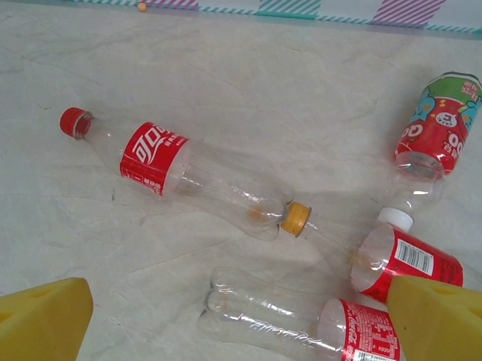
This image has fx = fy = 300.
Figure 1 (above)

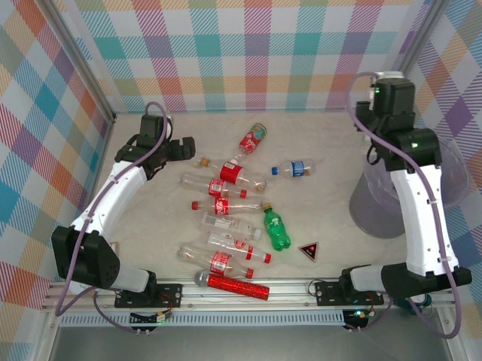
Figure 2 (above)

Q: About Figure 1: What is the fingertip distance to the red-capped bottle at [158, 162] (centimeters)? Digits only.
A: 20
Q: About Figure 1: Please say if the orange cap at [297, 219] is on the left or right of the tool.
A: right
